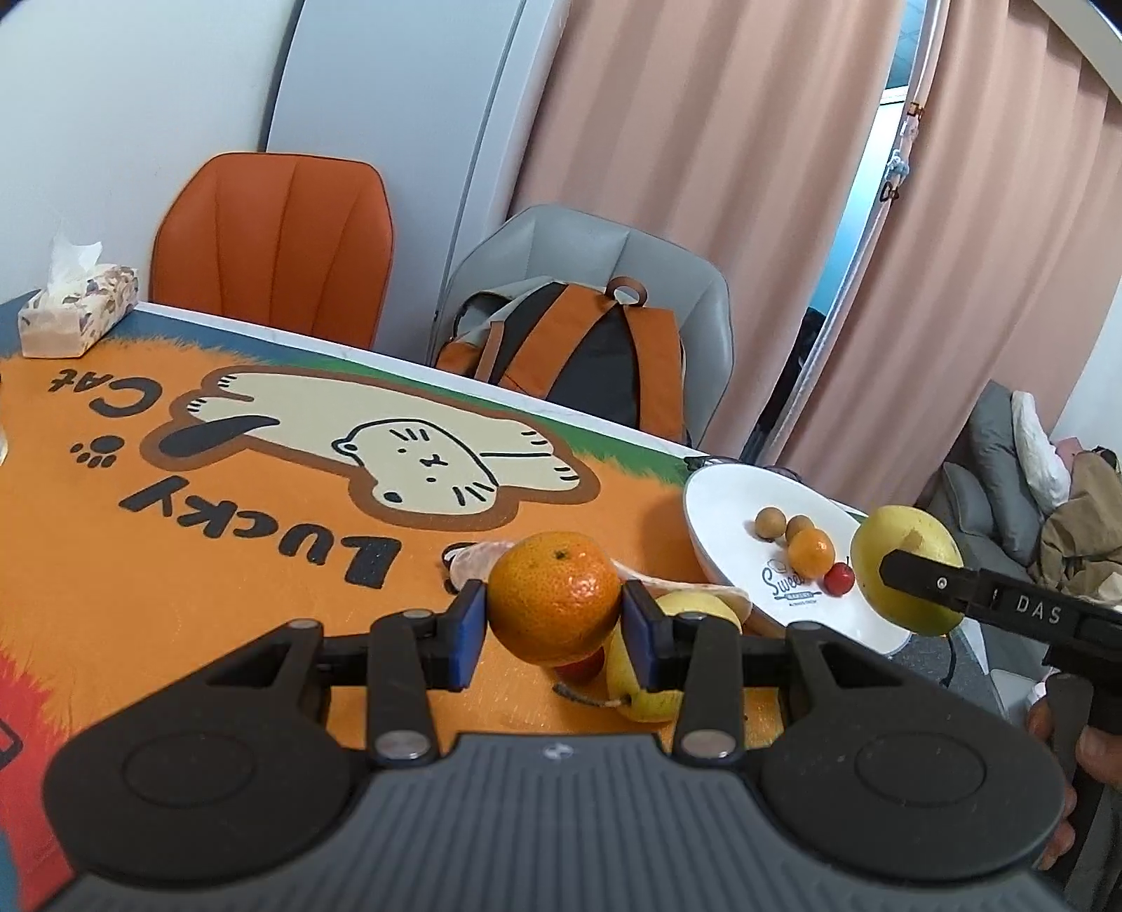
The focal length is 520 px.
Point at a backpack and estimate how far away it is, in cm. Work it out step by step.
Position in the image: (562, 343)
Edges: (465, 301), (683, 369)
Apparent size = √((683 − 465)² + (369 − 301)²) = 228 px
True size ≈ 34.3 cm
Depth = focal length × true size / apparent size = 520 × 34.3 / 228 = 78.2 cm
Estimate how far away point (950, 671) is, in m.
0.330
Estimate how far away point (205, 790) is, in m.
0.043
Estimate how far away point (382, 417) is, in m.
0.401
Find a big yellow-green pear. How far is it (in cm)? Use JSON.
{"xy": [909, 530], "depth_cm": 22.1}
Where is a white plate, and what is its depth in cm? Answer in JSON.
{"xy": [722, 498], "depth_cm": 39.9}
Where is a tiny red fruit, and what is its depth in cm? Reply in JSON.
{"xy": [839, 577], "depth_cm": 36.0}
